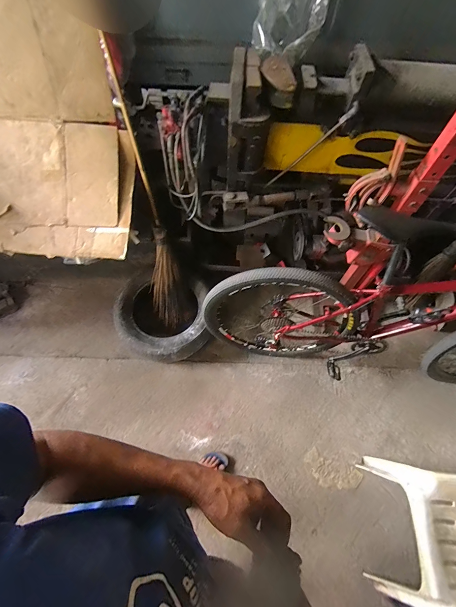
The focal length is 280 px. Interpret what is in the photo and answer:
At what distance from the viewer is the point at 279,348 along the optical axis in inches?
56.05

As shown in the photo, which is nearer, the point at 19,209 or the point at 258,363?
the point at 19,209

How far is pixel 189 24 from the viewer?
43.12 inches

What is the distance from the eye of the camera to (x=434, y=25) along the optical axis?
1.128 metres

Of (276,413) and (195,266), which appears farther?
(195,266)

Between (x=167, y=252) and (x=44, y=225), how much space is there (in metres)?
0.511

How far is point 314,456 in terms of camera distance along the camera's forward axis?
4.128ft

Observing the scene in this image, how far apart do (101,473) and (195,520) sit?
40.65 inches

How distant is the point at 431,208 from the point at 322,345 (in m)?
0.822

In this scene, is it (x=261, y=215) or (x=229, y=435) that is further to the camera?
(x=261, y=215)

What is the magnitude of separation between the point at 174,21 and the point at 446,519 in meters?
1.981

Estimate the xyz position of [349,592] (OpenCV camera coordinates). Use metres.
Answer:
(0.458, 1.088, 1.045)

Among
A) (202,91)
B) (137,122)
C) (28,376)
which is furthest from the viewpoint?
(137,122)

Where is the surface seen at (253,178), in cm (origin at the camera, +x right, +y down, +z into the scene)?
(10.7, -51.9, 115.4)

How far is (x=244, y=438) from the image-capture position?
50.65 inches

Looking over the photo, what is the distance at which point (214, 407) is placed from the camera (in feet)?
4.430

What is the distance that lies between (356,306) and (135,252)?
3.548ft

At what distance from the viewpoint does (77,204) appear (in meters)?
1.134

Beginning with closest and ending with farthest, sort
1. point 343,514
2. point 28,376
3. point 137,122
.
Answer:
point 343,514 → point 28,376 → point 137,122

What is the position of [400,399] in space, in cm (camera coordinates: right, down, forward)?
(86.4, 48.1, 139.4)

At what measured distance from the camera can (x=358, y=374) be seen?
4.759 feet

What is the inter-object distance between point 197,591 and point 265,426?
1069mm

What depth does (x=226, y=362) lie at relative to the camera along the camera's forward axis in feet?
4.745
